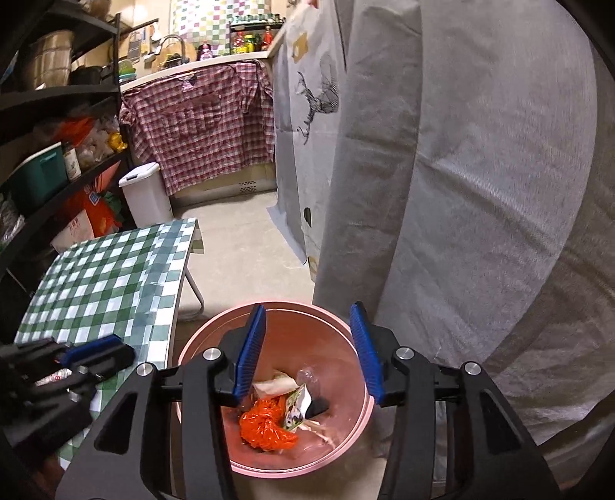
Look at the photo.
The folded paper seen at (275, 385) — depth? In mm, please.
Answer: I'd say 415 mm.
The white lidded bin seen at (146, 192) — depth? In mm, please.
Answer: I'd say 908 mm.
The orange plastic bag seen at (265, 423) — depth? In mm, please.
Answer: I'd say 318 mm.
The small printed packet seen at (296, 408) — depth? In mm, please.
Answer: I'd say 347 mm.
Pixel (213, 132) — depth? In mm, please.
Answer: I'd say 1044 mm.
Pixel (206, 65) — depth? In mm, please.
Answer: I'd say 824 mm.
